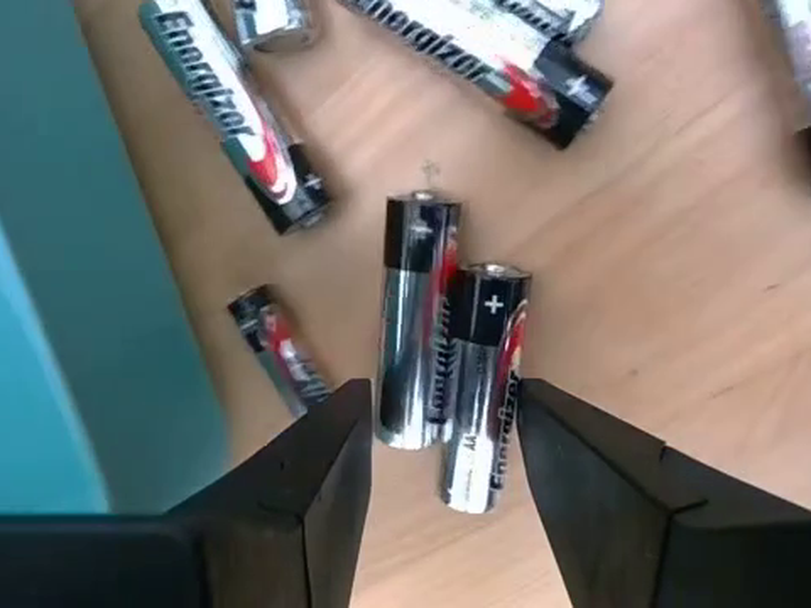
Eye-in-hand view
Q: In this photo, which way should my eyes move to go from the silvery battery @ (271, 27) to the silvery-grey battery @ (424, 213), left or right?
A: right
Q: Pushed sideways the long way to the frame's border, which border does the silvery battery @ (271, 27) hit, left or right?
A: right
